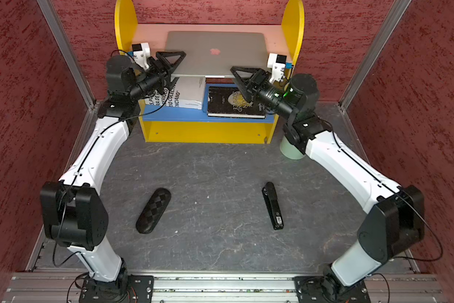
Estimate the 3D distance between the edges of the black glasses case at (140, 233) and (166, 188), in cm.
16.5
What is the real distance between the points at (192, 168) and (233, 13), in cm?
58.6
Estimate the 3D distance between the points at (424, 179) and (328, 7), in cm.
63.8
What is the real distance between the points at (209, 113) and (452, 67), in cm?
71.8
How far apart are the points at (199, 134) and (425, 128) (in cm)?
75.8
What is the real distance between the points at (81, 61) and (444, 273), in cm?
141.9
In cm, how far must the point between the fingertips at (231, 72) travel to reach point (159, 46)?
25.4
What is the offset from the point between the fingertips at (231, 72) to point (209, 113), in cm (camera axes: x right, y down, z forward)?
-5.6, 9.9, 25.9
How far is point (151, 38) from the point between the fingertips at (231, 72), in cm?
30.5
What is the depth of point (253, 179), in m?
0.985
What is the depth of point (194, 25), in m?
0.963
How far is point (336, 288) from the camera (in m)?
0.659
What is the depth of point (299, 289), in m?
0.751
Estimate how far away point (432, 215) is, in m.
0.789
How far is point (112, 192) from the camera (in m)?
0.955
